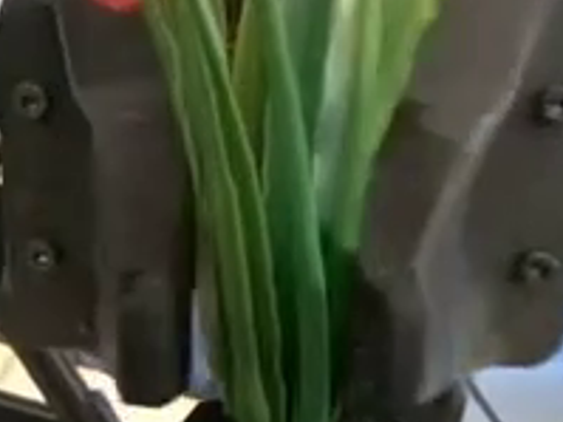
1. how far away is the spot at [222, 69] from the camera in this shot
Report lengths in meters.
0.093
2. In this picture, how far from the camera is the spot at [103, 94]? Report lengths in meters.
0.112
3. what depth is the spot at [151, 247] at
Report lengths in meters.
0.099
